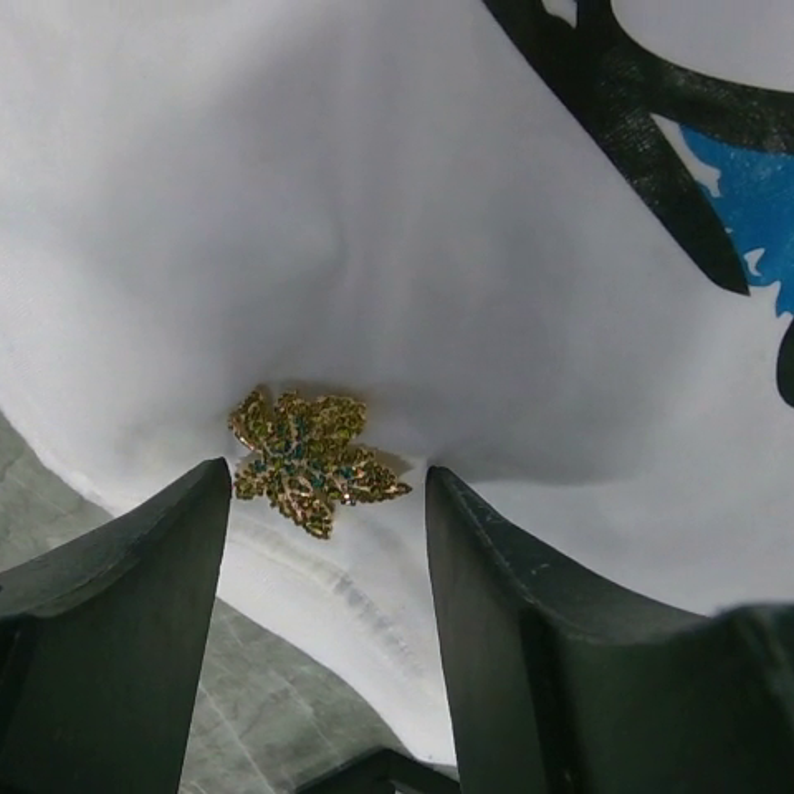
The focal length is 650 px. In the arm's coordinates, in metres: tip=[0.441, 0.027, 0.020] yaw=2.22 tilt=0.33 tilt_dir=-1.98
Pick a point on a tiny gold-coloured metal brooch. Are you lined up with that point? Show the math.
Tiny gold-coloured metal brooch: pixel (305, 463)
Spot straight below the gripper: (326, 478)
Gap right in the picture ≈ -0.005 m
Gap up in the picture ≈ 0.004 m
Picture right, in the arm's axes = (cos(yaw), sin(yaw)) = (cos(2.22), sin(2.22)) = (-0.605, 0.797)
Picture up, in the arm's axes = (-sin(yaw), cos(yaw)) = (-0.797, -0.605)
Move = gap right × picture right + gap up × picture up = -0.005 × (-0.605, 0.797) + 0.004 × (-0.797, -0.605) = (0.000, -0.006) m
New position = tip + move = (0.441, 0.027) + (0.000, -0.006) = (0.441, 0.021) m
Distance to move = √(0.000² + (-0.006)²) = 0.006 m
Lined up (within 0.02 m)? 0.006 < 0.02, so yes
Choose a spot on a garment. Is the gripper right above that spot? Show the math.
Garment: pixel (161, 207)
Spot straight below the gripper: (326, 478)
Gap right in the picture ≈ -0.032 m
Gap up in the picture ≈ 0.061 m
Picture right, in the arm's axes = (cos(yaw), sin(yaw)) = (cos(2.22), sin(2.22)) = (-0.605, 0.797)
Picture up, in the arm's axes = (-sin(yaw), cos(yaw)) = (-0.797, -0.605)
Move = gap right × picture right + gap up × picture up = -0.032 × (-0.605, 0.797) + 0.061 × (-0.797, -0.605) = (-0.029, -0.062) m
New position = tip + move = (0.441, 0.027) + (-0.029, -0.062) = (0.412, -0.035) m
Distance to move = √((-0.029)² + (-0.062)²) = 0.068 m
Lined up (within 0.02 m)? 0.068 ≥ 0.02, so no
